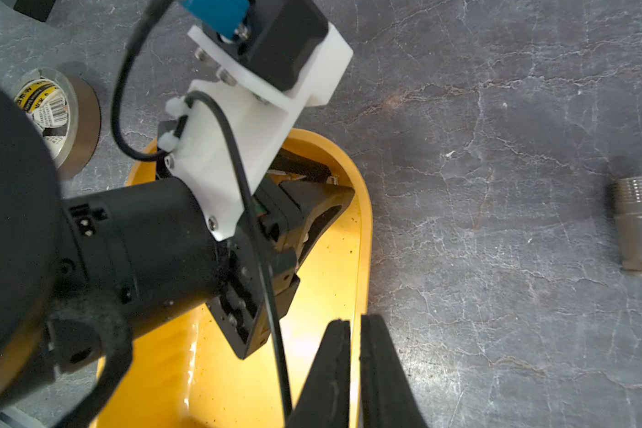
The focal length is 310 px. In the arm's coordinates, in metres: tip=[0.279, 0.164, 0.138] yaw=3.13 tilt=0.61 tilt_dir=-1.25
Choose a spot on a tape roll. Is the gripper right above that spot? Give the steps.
Tape roll: at (56, 98)
Where the gripper would land: (397, 266)
Offset right in the image ≈ -0.329 m
Offset up in the image ≈ 0.135 m
Image right, in the arm's axes = (cos(yaw), sin(yaw)) = (cos(3.13), sin(3.13)) = (-1.000, 0.012)
Image up, in the arm's axes = (-sin(yaw), cos(yaw)) = (-0.012, -1.000)
Move = offset right × image right + offset up × image up = -0.329 × (-1.000, 0.012) + 0.135 × (-0.012, -1.000) = (0.327, -0.139) m
New position = tip + move = (0.279, 0.164) + (0.327, -0.139) = (0.606, 0.025) m
Length of the move = √(0.327² + (-0.139)²) = 0.355 m
Lined up (within 0.02 m)? 0.355 ≥ 0.02, so no
